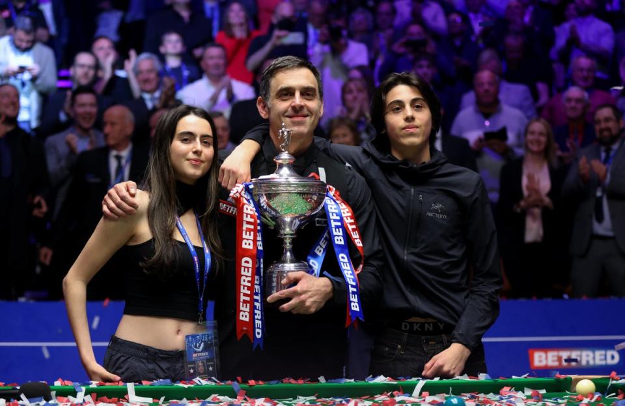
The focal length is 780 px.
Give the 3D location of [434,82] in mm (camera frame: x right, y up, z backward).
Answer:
(1164, 1148, -7430)

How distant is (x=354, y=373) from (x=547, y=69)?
5.17m

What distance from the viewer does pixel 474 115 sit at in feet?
23.8

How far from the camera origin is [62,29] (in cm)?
777

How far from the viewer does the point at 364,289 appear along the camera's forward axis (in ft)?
8.75

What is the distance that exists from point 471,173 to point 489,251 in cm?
32

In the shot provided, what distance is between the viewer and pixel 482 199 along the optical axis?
118 inches

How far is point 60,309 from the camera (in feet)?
15.4

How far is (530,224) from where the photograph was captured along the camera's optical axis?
7.00 meters

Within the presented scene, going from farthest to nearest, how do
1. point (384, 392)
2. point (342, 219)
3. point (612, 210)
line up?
point (612, 210) > point (342, 219) > point (384, 392)

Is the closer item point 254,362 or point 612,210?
point 254,362

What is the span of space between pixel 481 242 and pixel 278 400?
116 centimetres

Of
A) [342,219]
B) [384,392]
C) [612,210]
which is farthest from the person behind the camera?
[612,210]

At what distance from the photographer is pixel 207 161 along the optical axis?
2828 mm

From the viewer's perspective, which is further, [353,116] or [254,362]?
[353,116]

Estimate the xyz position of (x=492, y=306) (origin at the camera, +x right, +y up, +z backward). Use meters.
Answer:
(0.67, -0.39, -2.91)

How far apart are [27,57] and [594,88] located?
545 centimetres

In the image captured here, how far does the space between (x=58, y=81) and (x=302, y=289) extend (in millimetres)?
5832

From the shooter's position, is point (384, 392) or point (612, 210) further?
point (612, 210)

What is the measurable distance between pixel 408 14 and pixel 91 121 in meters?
3.24

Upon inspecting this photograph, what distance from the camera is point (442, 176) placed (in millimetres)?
3029

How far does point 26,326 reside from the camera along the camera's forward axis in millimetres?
4652

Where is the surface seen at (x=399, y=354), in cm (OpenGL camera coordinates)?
(32, -55, -286)
